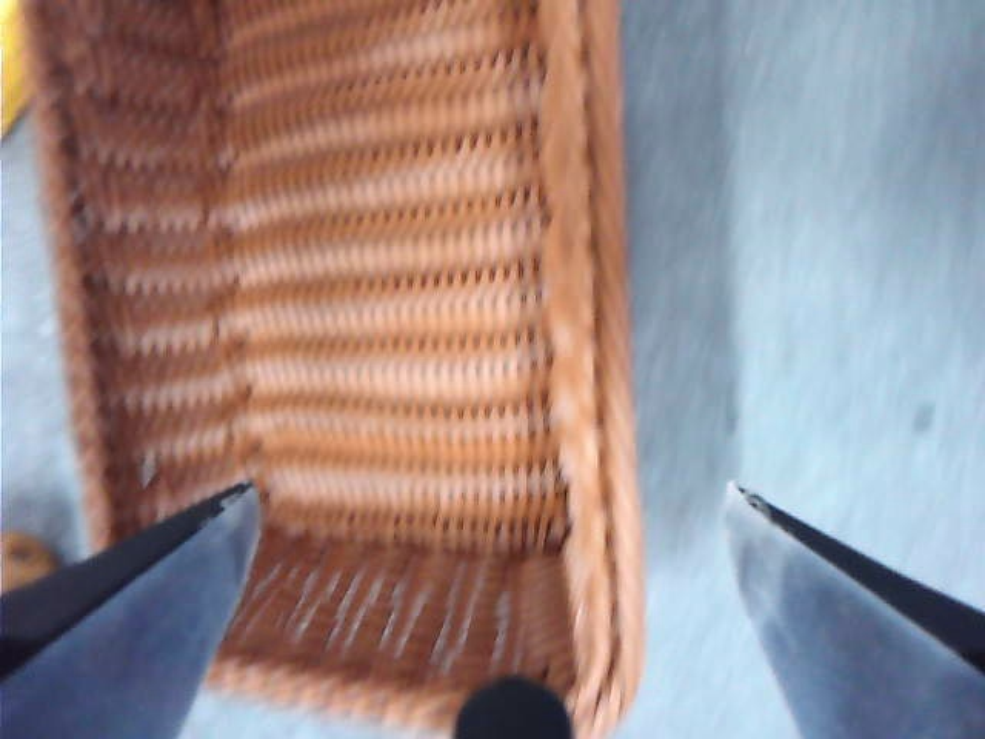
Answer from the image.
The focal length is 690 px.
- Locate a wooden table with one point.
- This image doesn't seem to have a wooden table in it.
- Relative to the hand, does the basket at (387, 341) fall on the left or right? Tell me briefly.
- The basket at (387, 341) is positioned to the gripper's left.
